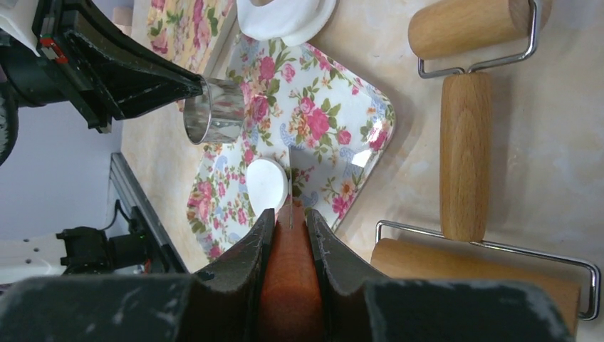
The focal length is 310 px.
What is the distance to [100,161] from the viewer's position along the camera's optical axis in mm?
777

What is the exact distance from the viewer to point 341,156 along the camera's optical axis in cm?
25.4

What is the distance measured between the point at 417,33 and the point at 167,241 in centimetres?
53.0

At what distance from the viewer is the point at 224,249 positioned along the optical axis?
1.317 feet

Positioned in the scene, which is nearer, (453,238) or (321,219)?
(321,219)

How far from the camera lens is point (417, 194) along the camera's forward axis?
212mm

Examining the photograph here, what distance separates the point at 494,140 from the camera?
0.18 m

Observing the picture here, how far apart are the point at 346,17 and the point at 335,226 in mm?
167

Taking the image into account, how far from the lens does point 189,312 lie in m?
0.03

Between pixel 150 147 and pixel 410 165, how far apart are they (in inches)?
20.43

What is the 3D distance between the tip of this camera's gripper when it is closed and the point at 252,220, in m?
0.21

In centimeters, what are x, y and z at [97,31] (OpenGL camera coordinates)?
(-16.3, 11.2, -24.2)

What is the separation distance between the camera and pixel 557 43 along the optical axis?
0.15 m

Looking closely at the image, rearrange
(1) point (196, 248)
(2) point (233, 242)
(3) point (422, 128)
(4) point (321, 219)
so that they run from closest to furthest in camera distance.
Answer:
(4) point (321, 219), (3) point (422, 128), (2) point (233, 242), (1) point (196, 248)

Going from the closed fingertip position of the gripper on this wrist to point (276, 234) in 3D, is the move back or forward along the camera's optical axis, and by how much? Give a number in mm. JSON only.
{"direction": "back", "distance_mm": 37}

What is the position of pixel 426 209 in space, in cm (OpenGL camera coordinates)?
(8.4, -2.4, -20.8)

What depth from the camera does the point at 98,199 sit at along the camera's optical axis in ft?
2.70

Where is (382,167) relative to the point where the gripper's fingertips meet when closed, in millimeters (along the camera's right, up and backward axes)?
(63, 25, -81)

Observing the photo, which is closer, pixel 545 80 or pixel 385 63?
pixel 545 80

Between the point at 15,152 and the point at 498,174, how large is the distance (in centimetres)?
87.5

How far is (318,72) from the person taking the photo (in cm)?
26.5

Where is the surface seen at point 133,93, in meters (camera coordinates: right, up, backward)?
(-0.159, 0.075, -0.287)

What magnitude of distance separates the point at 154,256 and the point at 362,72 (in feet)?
1.70

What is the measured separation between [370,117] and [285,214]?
12.5 centimetres

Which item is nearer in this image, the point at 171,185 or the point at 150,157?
the point at 171,185

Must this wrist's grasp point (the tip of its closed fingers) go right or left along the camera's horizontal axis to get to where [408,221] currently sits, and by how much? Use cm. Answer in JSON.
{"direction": "right", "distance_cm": 7.9}

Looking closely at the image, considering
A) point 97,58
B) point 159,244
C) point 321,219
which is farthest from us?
point 159,244
